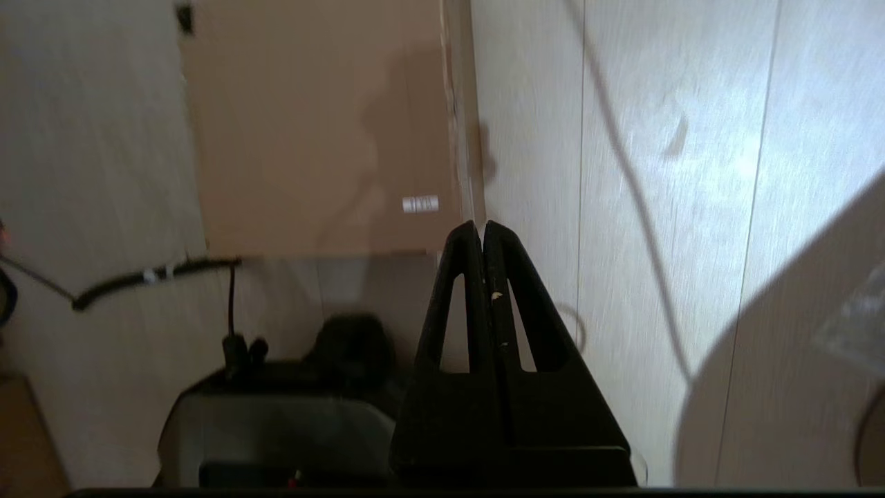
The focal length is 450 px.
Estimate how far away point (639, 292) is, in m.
0.608
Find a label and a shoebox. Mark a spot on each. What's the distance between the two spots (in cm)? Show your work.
Label: pixel (420, 203), depth ≈ 48.9 cm
Shoebox: pixel (312, 125), depth ≈ 50.9 cm
Offset across the image ≈ 15.5 cm
Depth offset = 50.9 - 48.9 = 2.0 cm
Straight-line distance = sqrt(offset across the image^2 + depth offset^2) = sqrt(15.5^2 + 2.0^2) = 15.6 cm
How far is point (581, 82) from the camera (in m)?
0.567
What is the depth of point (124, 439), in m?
0.966
